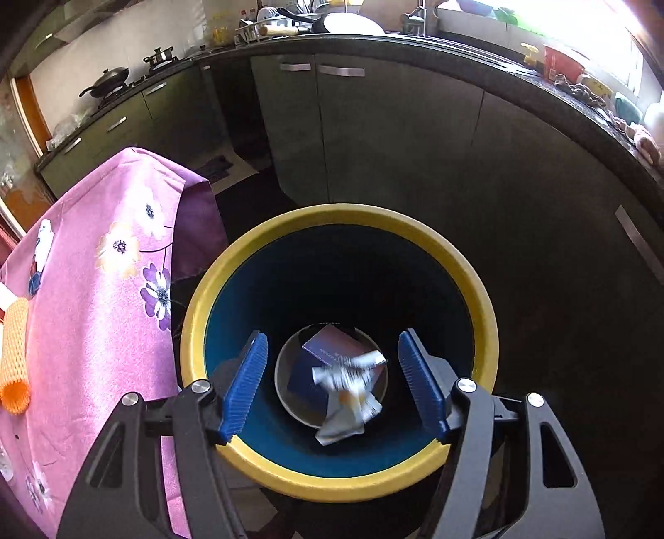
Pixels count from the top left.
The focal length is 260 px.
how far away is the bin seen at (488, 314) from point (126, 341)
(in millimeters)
Best guess: 273 millimeters.

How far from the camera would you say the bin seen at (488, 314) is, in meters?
Around 0.157 meters.

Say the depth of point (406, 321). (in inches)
That's 10.0 inches.

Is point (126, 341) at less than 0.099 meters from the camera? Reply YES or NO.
NO

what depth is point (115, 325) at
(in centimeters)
About 14.2 centimeters.

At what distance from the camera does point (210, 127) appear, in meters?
About 1.431 meters from the camera.

